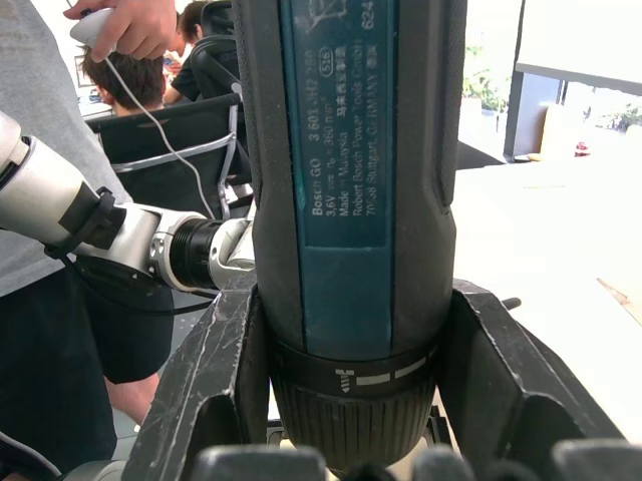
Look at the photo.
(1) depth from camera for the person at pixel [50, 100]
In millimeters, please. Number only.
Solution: 493
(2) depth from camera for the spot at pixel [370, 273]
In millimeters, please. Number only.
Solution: 63
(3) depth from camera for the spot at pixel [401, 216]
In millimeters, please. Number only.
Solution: 61
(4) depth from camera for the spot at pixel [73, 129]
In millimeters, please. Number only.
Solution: 526
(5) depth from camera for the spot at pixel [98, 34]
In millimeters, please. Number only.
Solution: 432
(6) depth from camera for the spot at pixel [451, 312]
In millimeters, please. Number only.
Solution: 77
